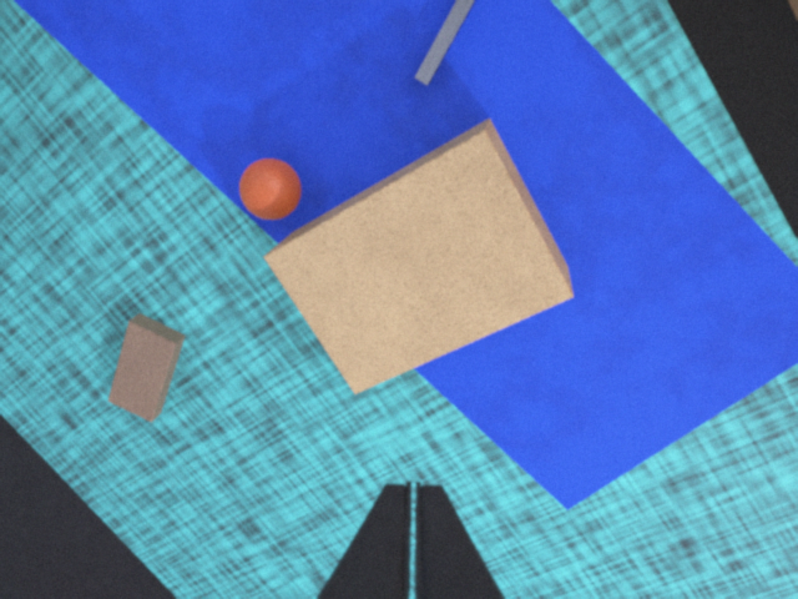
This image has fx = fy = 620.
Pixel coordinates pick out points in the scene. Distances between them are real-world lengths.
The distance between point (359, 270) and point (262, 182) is 8.3 centimeters.
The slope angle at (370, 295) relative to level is 0 degrees.
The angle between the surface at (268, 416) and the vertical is 90 degrees.
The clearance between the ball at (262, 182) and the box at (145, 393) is 13.2 centimeters.
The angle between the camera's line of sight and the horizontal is 65 degrees.
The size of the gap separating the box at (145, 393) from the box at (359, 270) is 12.7 centimeters.
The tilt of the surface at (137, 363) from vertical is 90 degrees.
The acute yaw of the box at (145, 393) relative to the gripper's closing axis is 67 degrees.
